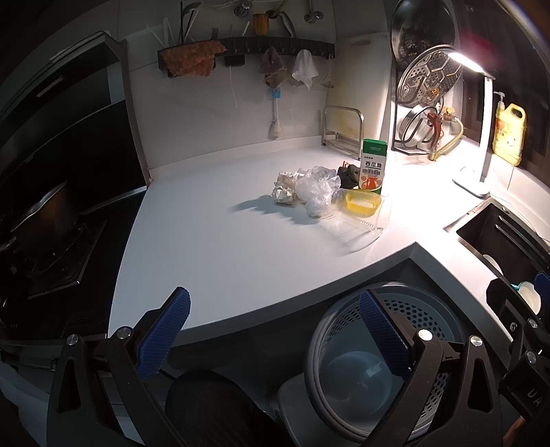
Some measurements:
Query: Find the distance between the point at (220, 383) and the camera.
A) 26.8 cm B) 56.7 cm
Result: A) 26.8 cm
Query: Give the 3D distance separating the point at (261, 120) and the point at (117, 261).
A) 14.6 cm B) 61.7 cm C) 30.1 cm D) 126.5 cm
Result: B) 61.7 cm
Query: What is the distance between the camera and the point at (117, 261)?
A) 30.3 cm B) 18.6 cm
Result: A) 30.3 cm
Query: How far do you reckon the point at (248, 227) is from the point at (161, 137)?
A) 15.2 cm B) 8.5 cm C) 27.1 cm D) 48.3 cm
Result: D) 48.3 cm
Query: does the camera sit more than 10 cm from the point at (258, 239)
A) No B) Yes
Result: B) Yes
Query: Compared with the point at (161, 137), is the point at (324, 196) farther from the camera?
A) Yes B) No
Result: B) No
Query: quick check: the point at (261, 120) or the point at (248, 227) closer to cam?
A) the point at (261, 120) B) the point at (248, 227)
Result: B) the point at (248, 227)
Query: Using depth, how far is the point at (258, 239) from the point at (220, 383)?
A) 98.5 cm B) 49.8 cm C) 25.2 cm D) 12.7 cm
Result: C) 25.2 cm
